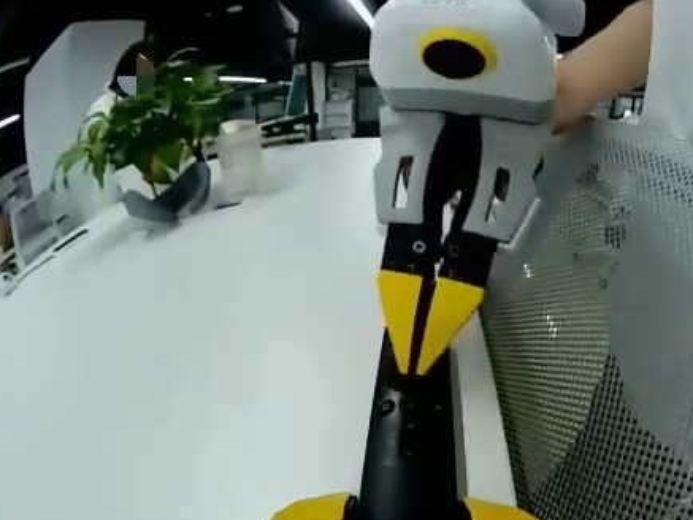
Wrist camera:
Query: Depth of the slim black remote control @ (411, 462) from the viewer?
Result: About 99 millimeters from the camera.
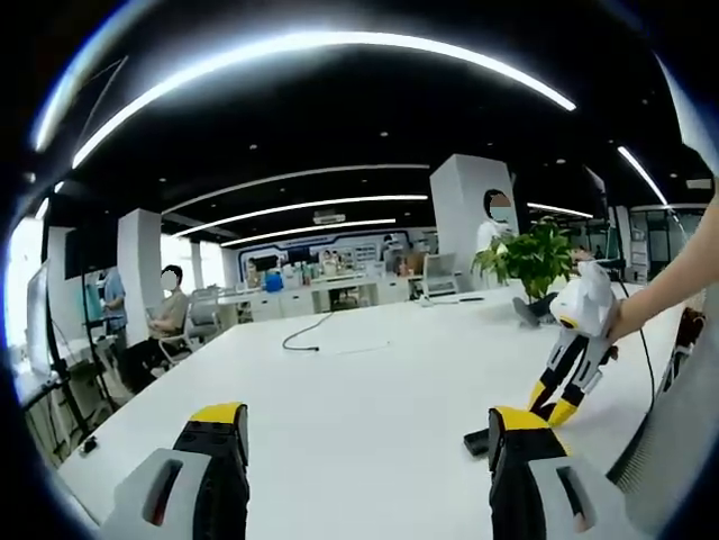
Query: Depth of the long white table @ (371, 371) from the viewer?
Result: About 492 millimeters from the camera.
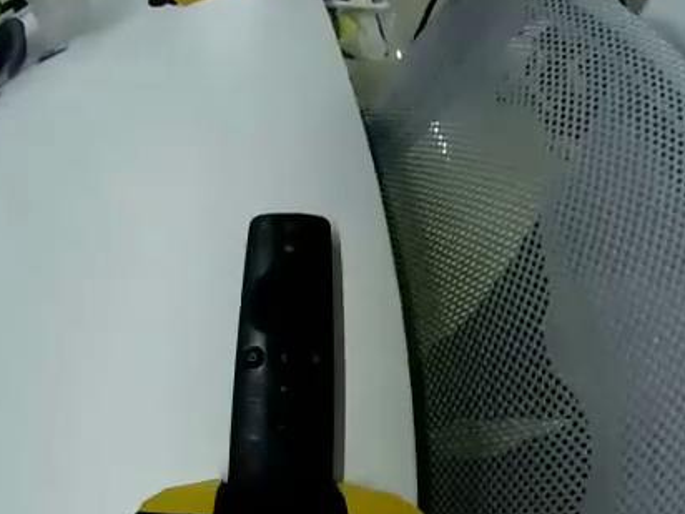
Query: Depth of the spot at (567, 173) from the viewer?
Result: About 142 millimeters from the camera.
